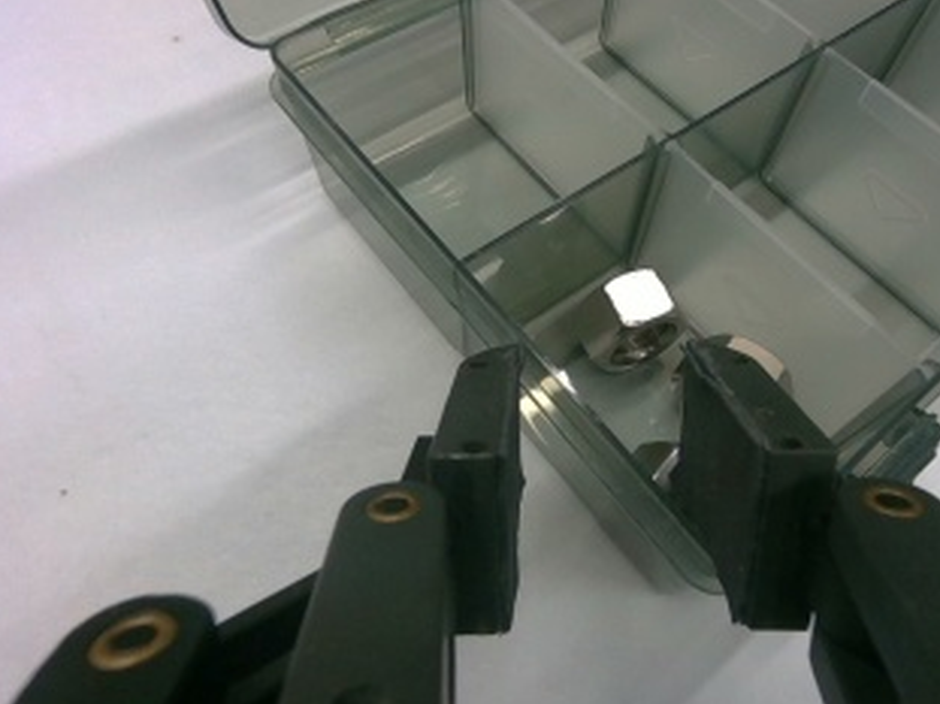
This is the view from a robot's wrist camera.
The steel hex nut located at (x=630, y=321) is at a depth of 120 mm.
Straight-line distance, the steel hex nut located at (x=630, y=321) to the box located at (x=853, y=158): 75 mm.
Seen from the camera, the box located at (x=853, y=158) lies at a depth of 151 mm.
